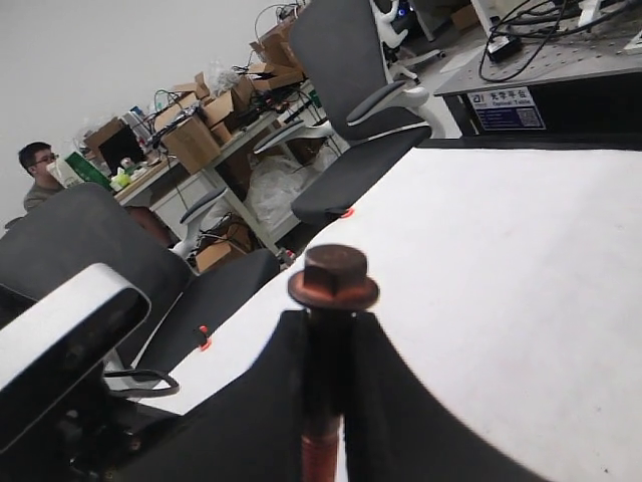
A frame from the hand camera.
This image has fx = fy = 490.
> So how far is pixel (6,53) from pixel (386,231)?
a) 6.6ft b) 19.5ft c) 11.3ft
c)
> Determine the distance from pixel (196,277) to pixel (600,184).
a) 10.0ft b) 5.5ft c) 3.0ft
b)
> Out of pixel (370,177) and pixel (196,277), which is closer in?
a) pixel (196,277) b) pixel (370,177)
b)
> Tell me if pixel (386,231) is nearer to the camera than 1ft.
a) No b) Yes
a)
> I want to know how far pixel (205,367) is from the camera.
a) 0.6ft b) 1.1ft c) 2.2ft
c)
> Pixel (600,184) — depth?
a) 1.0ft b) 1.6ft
b)
